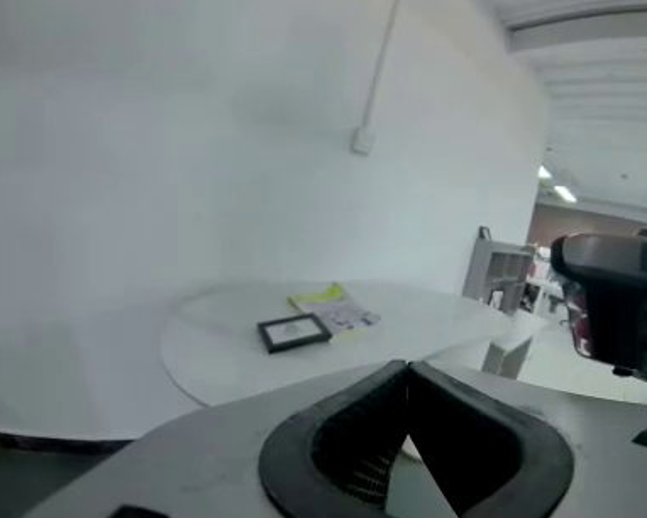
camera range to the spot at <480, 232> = 1470 millimeters.
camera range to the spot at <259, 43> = 689 millimeters.
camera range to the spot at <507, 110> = 1283 millimeters.
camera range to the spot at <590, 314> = 105 millimeters.
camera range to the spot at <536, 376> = 1981 millimeters.
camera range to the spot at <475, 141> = 1222 millimeters.
